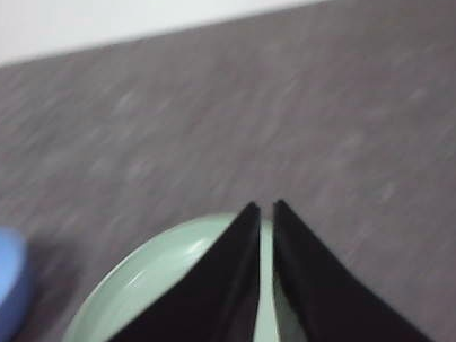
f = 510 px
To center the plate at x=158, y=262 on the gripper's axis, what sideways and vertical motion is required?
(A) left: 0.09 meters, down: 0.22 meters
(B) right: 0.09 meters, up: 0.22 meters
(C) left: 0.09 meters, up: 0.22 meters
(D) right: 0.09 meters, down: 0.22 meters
(A) left: 0.09 meters, down: 0.22 meters
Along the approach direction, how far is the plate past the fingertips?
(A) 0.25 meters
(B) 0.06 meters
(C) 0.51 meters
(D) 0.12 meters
(A) 0.25 meters
